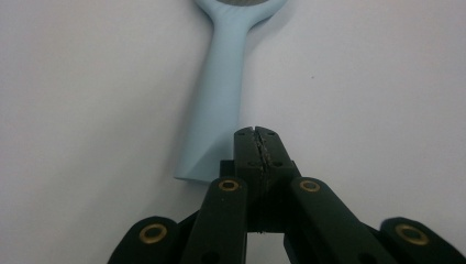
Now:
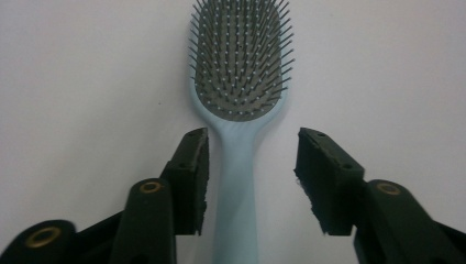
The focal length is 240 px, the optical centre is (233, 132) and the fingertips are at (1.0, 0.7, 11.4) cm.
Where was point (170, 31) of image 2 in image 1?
out of view
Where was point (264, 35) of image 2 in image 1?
out of view
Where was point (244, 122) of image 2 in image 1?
[241, 7]
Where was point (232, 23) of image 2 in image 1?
out of view
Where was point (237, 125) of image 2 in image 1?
[233, 9]
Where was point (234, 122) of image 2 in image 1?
[230, 6]
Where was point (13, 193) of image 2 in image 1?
out of view
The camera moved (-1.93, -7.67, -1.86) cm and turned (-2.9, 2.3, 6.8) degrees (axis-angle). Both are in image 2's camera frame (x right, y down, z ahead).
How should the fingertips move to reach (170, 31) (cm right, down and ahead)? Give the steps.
In image 1: out of view, so can't triangulate
Estimated depth ≈ 19.9 cm
Right of the camera = (x - centre x) * depth / focal length = (170 - 233) * 19.9 / 240 = -5.2 cm
Down from the camera = (y - centre y) * depth / focal length = (31 - 132) * 19.9 / 240 = -8.4 cm
Offset = (right, down, depth) - fingertips = (-5.2, -8.4, 19.9) - (1.0, 0.7, 11.4) = (-6.2, -9.1, 8.5) cm
Is that point where the fingertips would close? no
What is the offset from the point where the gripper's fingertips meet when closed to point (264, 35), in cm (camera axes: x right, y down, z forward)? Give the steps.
In image 1: out of view, so can't triangulate
Estimated depth ≈ 17.0 cm
Right of the camera = (x - centre x) * depth / focal length = (264 - 233) * 17.0 / 240 = 2.2 cm
Down from the camera = (y - centre y) * depth / focal length = (35 - 132) * 17.0 / 240 = -6.9 cm
Offset = (right, down, depth) - fingertips = (2.2, -6.9, 17.0) - (1.0, 0.7, 11.4) = (1.2, -7.6, 5.6) cm
Is that point where the fingertips would close? no
